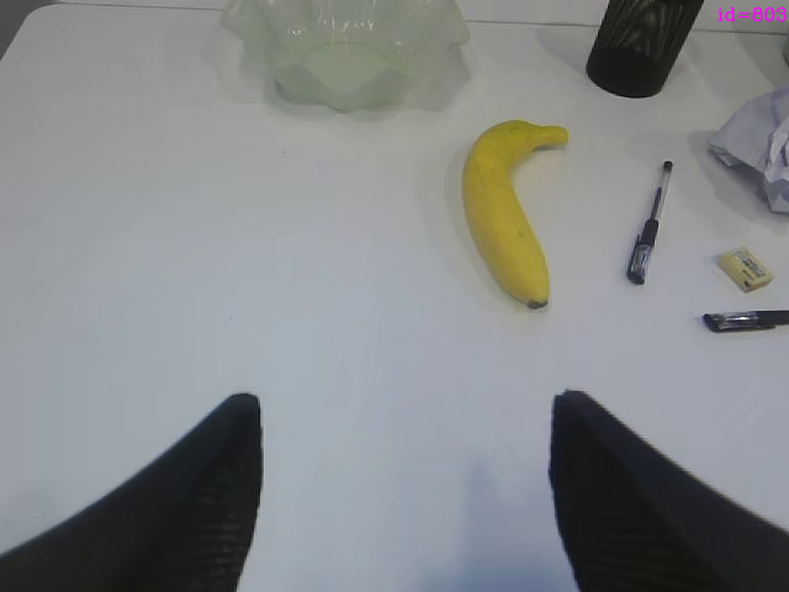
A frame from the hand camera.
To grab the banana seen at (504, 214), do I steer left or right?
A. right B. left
A. right
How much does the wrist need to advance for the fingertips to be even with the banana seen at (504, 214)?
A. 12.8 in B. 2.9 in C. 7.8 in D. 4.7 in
A. 12.8 in
